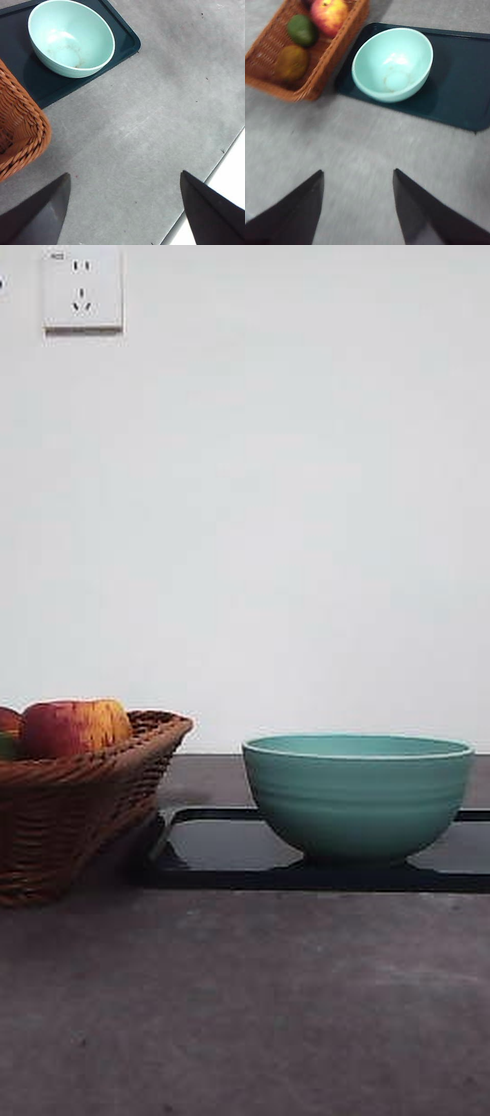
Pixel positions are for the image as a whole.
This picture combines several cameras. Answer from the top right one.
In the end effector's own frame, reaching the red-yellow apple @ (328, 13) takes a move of 52 millimetres left, 104 millimetres up and 357 millimetres forward.
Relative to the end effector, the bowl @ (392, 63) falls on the right.
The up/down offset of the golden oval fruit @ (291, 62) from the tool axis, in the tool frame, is 18 millimetres up.
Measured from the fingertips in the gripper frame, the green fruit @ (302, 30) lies 106 millimetres left, 75 millimetres up and 383 millimetres forward.
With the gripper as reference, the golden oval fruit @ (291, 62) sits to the left.
